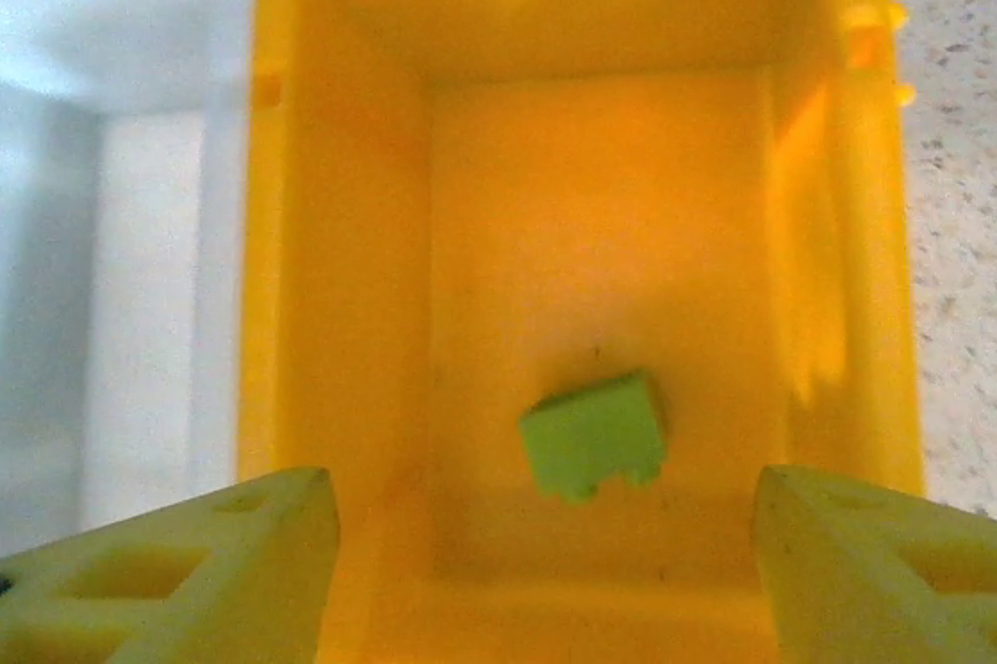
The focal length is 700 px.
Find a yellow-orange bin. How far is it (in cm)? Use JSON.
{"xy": [576, 141], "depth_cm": 20.2}
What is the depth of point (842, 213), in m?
0.12
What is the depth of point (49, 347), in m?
0.22
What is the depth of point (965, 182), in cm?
18.2
